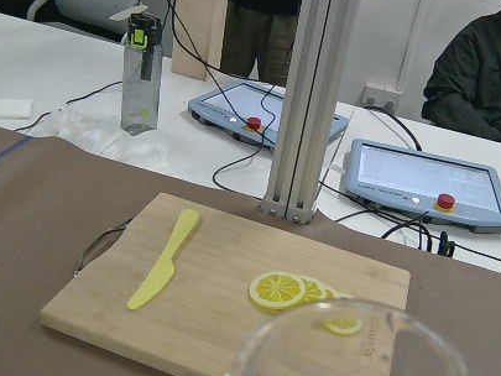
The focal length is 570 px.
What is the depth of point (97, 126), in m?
0.988
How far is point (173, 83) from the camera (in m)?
1.372
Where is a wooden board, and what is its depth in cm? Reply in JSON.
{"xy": [187, 333], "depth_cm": 54.0}
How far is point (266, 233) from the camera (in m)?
0.697
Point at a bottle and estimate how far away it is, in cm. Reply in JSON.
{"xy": [144, 38], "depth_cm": 100.0}
